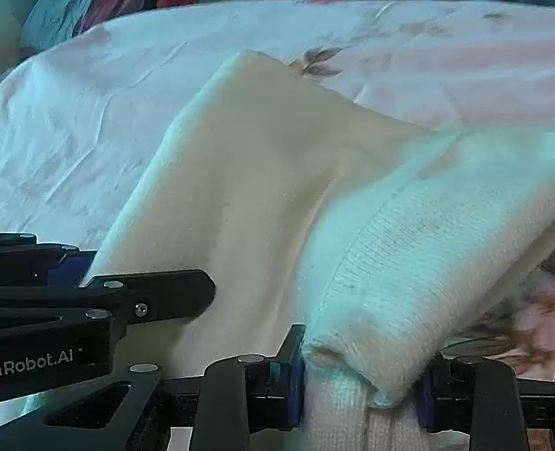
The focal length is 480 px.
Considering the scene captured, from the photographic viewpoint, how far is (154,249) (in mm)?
170

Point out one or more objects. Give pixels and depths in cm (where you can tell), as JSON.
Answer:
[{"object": "garment", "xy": [243, 187], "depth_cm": 18.2}, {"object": "ribbed hem", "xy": [425, 264]}]

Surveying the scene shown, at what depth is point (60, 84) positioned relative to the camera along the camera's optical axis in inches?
22.47

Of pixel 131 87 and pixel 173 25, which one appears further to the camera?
pixel 173 25

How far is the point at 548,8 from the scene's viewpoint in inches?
14.87

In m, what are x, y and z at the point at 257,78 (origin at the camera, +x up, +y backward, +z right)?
(0.065, -0.211, -0.010)

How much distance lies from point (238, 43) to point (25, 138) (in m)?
0.284

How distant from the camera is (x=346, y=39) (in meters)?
0.437

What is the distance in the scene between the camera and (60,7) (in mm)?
1640

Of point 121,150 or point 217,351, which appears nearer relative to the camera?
point 217,351

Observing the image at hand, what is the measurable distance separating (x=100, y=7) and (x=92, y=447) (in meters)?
1.821

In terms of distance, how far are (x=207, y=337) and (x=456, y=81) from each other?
0.940 ft

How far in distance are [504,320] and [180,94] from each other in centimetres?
36.3

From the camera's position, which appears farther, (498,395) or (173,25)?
(173,25)

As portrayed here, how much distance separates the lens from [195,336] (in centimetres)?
16.3

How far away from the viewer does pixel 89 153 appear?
45.5 cm

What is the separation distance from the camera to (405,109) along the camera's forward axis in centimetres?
34.1

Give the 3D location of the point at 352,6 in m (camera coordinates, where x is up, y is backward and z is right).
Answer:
(0.246, -0.504, 0.078)
